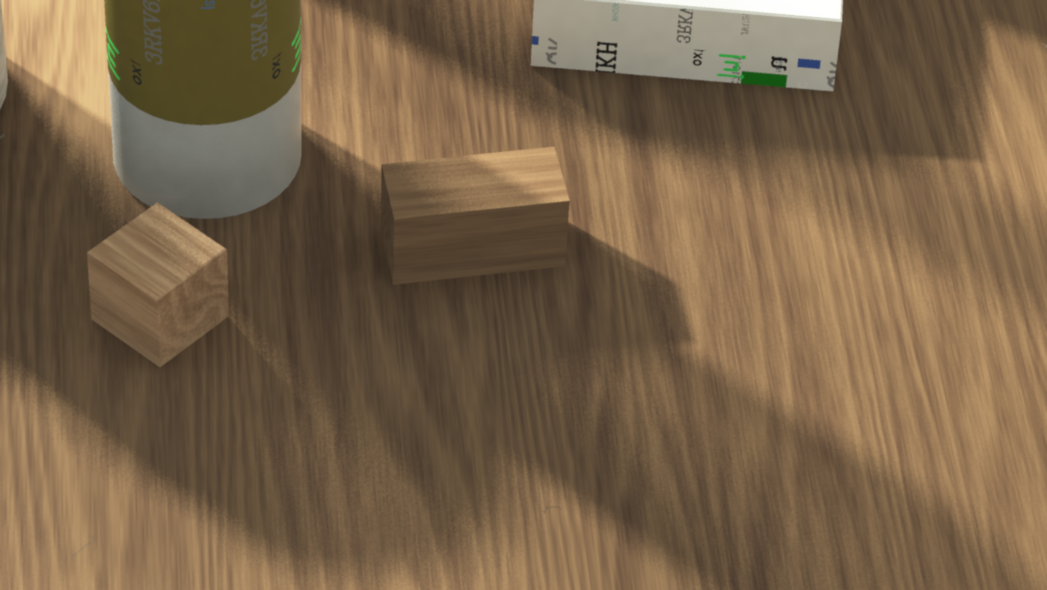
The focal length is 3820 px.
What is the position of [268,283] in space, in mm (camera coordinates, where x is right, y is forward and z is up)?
(-79, 1177, 4)

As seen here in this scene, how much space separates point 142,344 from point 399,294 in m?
0.08

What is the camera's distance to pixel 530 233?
117.4cm

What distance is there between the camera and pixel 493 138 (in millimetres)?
1227

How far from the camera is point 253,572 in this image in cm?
109.6

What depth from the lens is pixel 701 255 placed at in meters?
1.19

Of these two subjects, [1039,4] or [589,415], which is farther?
[1039,4]

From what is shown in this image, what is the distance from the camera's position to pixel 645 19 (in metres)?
1.23

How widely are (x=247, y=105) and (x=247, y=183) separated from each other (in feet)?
0.11

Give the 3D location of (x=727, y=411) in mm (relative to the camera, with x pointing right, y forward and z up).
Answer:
(61, 1147, -35)

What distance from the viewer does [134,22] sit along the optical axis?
1146mm

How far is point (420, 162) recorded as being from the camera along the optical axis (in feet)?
3.86

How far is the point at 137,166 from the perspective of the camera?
1.19 metres

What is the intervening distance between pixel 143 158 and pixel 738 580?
0.771 ft

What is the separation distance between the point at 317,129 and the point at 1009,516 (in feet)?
0.86

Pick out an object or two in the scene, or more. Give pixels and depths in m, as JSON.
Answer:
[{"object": "cube", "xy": [158, 284], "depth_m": 1.134}]

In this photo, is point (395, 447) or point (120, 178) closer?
point (395, 447)
